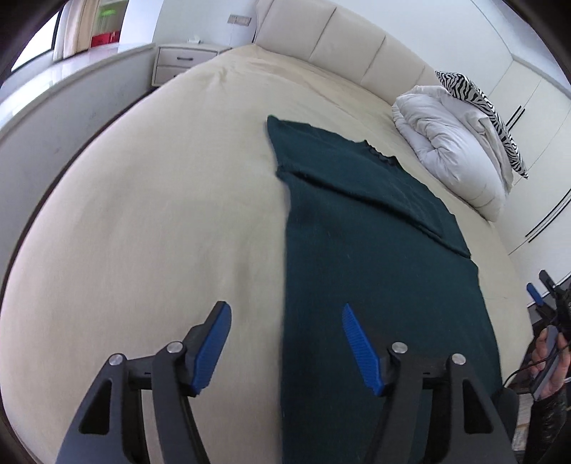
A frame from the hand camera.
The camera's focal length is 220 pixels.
The direct distance between the bed @ (x=142, y=232) and the spot at (x=276, y=308) works out to 11.5 cm.
The dark teal knit sweater @ (x=371, y=257) appears at a camera distance of 21.6 cm.
The camera is separated from the spot at (x=157, y=314) by 11.5 cm.
Measured point to point, the spot at (x=232, y=305) and the dark teal knit sweater @ (x=371, y=257) are 14.8 cm apart.
The spot at (x=232, y=305) has a depth from the camera of 13.9 cm.
